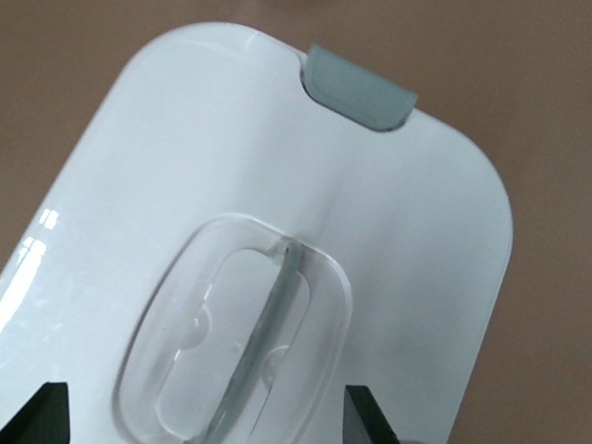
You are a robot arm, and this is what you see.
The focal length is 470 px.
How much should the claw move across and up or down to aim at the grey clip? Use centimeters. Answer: right by 7.1, up by 12.6
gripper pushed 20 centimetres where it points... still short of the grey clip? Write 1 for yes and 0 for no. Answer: 0
